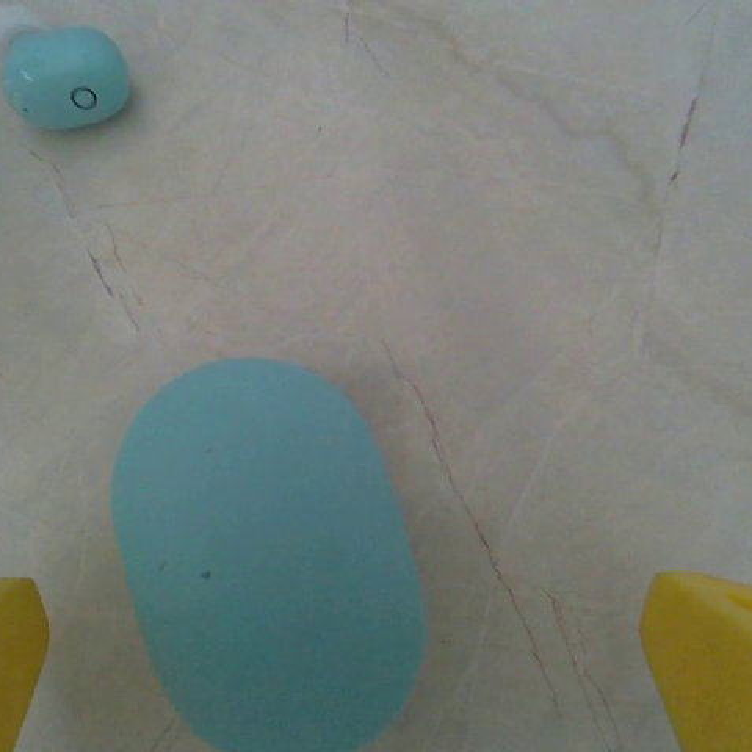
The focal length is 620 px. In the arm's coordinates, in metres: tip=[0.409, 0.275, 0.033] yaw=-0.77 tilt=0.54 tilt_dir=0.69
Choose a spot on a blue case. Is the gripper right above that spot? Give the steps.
Blue case: at (270, 549)
Going straight down, the gripper lands at: (342, 610)
Gap right in the image ≈ -0.011 m
Gap up in the image ≈ 0.010 m
Image right, in the arm's axes = (cos(yaw), sin(yaw)) = (cos(-0.77), sin(-0.77)) = (0.718, -0.696)
Image up, in the arm's axes = (-sin(yaw), cos(yaw)) = (0.696, 0.718)
Move = gap right × image right + gap up × image up = -0.011 × (0.718, -0.696) + 0.010 × (0.696, 0.718) = (-0.001, 0.015) m
New position = tip + move = (0.409, 0.275) + (-0.001, 0.015) = (0.408, 0.290) m
Length of the move = √((-0.001)² + 0.015²) = 0.015 m
Lined up (within 0.02 m)? 0.015 < 0.02, so yes
